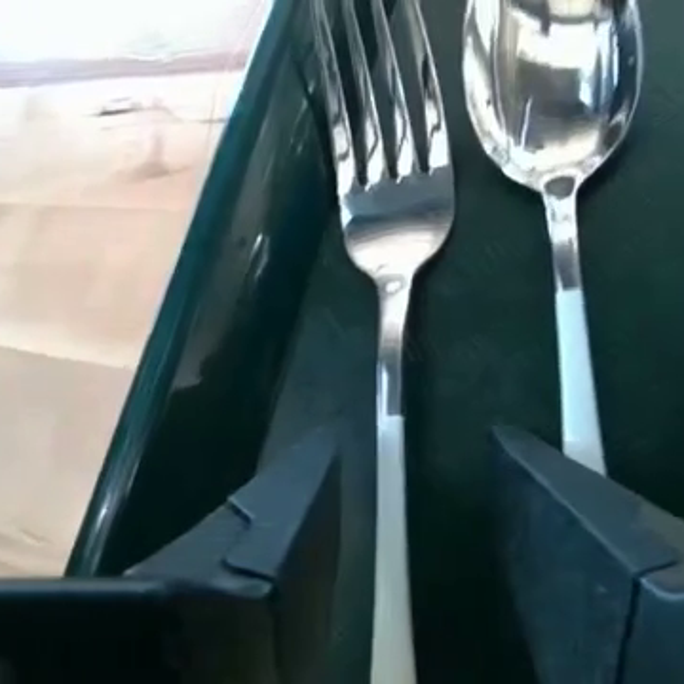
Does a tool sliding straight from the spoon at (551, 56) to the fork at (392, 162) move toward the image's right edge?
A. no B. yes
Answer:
A.
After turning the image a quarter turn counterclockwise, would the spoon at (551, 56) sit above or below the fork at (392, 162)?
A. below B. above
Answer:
B.
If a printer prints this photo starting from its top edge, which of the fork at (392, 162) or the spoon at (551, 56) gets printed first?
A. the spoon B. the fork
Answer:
A.
